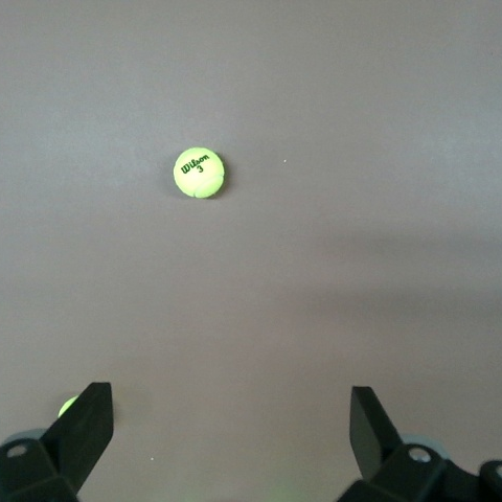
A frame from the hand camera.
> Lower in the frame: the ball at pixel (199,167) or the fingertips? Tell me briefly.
In the frame, the fingertips appear lower than the ball at pixel (199,167).
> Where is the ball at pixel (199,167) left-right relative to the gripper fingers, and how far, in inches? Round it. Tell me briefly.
Should be 3 inches to the left.
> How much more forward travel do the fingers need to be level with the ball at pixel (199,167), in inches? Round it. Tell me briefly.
15 inches along the approach axis.
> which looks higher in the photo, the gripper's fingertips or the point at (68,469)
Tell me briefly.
The gripper's fingertips are higher in the photo.
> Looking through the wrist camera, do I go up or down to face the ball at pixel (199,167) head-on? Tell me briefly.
That's a move up.
